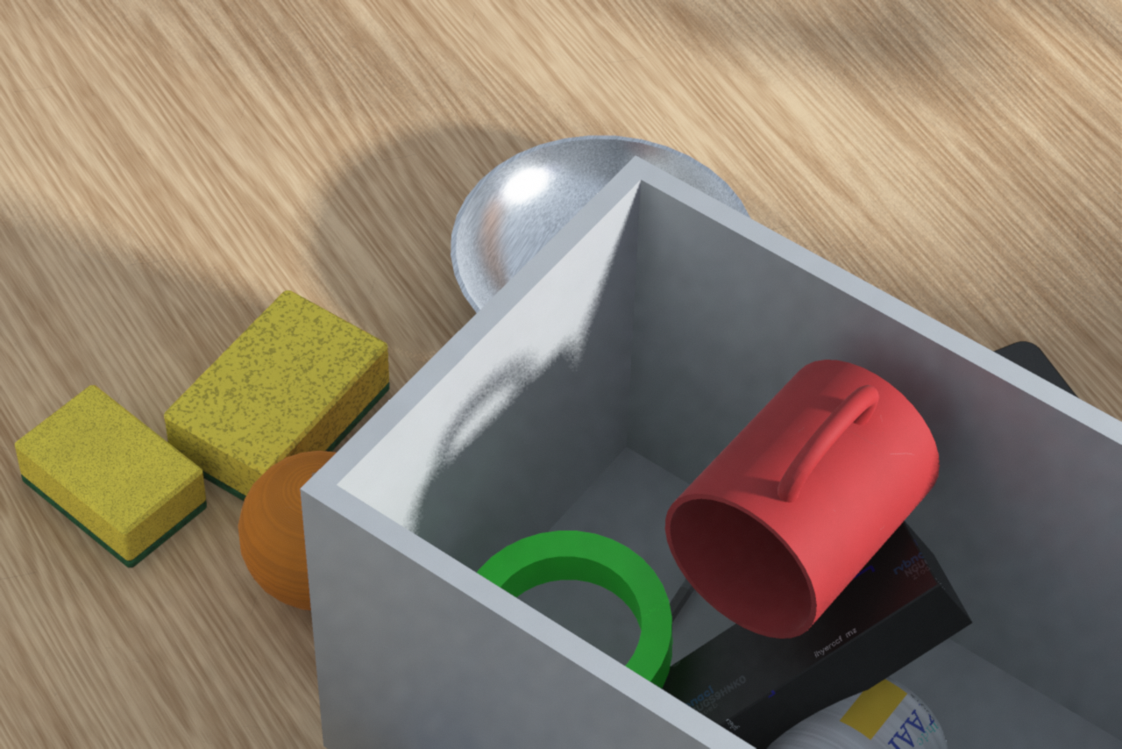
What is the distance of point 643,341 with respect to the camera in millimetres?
1531

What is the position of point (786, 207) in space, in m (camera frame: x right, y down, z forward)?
(0.134, -0.099, 1.727)

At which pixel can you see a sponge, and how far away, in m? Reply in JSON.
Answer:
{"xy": [279, 393], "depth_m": 1.582}

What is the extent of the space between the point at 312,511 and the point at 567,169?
17.42 inches

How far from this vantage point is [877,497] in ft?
4.445

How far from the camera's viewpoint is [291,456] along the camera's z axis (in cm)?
152.4

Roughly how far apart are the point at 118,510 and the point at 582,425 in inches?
9.80

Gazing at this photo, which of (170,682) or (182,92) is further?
(182,92)

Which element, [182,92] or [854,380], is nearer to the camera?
[854,380]

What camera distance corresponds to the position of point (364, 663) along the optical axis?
139.4 centimetres

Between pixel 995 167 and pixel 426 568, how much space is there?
0.598m

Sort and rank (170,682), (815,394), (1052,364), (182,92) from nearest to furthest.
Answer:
(815,394) < (170,682) < (1052,364) < (182,92)

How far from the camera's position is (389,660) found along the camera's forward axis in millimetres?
1375

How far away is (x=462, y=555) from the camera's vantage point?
4.877 feet

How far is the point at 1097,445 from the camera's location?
4.435ft

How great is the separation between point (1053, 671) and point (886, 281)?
293 millimetres

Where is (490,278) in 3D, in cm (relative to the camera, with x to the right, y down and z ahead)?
(-4.0, -5.5, 167.0)

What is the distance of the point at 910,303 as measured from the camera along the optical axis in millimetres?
1682
